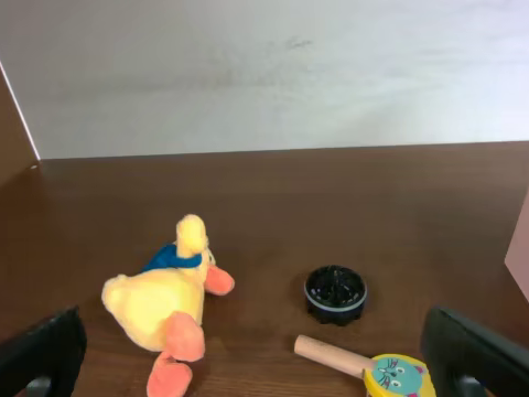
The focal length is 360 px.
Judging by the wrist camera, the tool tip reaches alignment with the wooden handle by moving down.
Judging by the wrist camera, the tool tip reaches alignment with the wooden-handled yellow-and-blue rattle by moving down.
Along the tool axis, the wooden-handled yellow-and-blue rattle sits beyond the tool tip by 90 mm.
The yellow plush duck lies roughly 192 mm from the fingertips.
